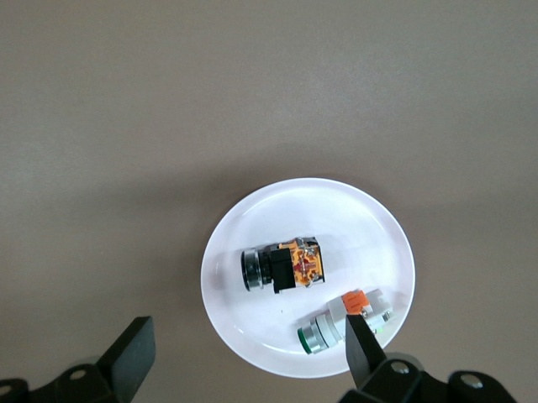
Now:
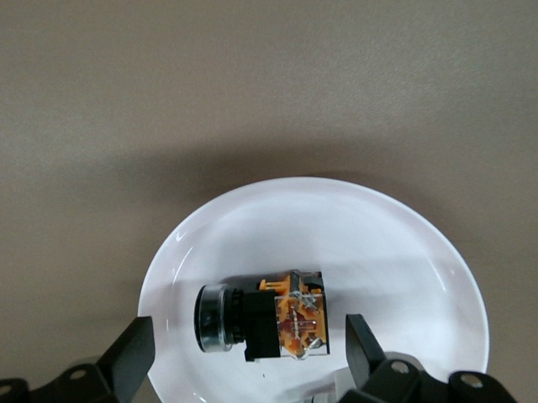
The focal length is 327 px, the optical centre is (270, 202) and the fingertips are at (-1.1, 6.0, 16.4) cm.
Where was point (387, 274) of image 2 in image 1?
[354, 233]
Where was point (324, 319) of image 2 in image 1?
[320, 261]
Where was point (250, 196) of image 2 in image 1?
[267, 193]
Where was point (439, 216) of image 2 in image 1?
[381, 196]
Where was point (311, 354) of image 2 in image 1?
[314, 284]
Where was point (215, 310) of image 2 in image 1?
[254, 262]
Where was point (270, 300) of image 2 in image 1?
[287, 253]
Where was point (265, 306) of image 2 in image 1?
[285, 256]
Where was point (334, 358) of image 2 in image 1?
[328, 286]
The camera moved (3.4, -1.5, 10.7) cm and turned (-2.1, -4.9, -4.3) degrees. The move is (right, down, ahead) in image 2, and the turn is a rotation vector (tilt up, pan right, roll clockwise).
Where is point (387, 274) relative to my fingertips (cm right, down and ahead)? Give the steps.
Same point in image 1: (354, 233)
Lens distortion: small
Without the rotation = (354, 233) rotated by (2.1, 4.9, 4.3) degrees = (382, 229)
Disparity in y = 229 - 274 = -45 px
Pixels from centre = 229 - 202 = 27 px
Depth = (focal length * move down - pixels from centre * move ahead) / disparity = (327 * (-1.5) - 27 * 10.7) / (-45) = (-490.5 - 288.9) / (-45) = -779.4 / (-45) = 17.3 cm
Right of the camera = (x - centre x) * depth / focal length = (387 - 270) * 17.3 / 327 = 6.2 cm
Down from the camera = (y - centre y) * depth / focal length = (274 - 202) * 17.3 / 327 = 3.8 cm
Offset = (right, down, depth) - fingertips = (6.2, 3.8, 17.3) - (-1.1, 6.0, 16.4) = (7.3, -2.2, 0.9) cm
Between the fingers? no
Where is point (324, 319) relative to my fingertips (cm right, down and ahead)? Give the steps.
Same point in image 1: (320, 261)
Lens distortion: small
Without the rotation = (320, 261) rotated by (2.1, 4.9, 4.3) degrees = (344, 254)
Disparity in y = 254 - 319 = -65 px
Pixels from centre = 254 - 202 = 52 px
Depth = (focal length * move down - pixels from centre * move ahead) / disparity = (327 * (-1.5) - 52 * 10.7) / (-65) = (-490.5 - 556.4) / (-65) = -1046.9 / (-65) = 16.1 cm
Right of the camera = (x - centre x) * depth / focal length = (324 - 270) * 16.1 / 327 = 2.7 cm
Down from the camera = (y - centre y) * depth / focal length = (319 - 202) * 16.1 / 327 = 5.8 cm
Offset = (right, down, depth) - fingertips = (2.7, 5.8, 16.1) - (-1.1, 6.0, 16.4) = (3.8, -0.2, -0.3) cm
Between the fingers? maybe
